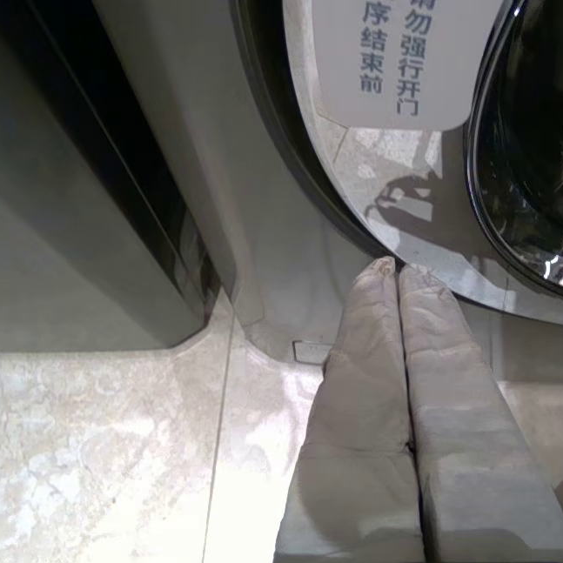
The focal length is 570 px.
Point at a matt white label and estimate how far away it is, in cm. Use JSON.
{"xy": [399, 46], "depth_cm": 16.9}
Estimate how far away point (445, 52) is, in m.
0.168
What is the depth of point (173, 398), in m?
0.707
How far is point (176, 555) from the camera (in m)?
0.657
